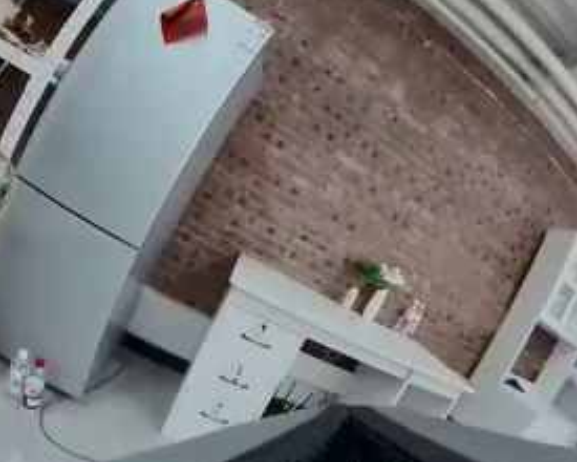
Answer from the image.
Q: Checking: how far is point (x=129, y=3) from my camera right now?
a) 1.52 meters
b) 0.92 meters
c) 0.56 meters
d) 0.34 meters
A: b) 0.92 meters
Q: So how far is point (x=288, y=118) from point (x=418, y=290)?
a) 1.25 meters
b) 0.81 meters
A: a) 1.25 meters
Q: Depth of point (x=418, y=290) from the viewer?
a) 2.88 meters
b) 4.57 meters
c) 1.14 meters
d) 1.81 meters
A: d) 1.81 meters
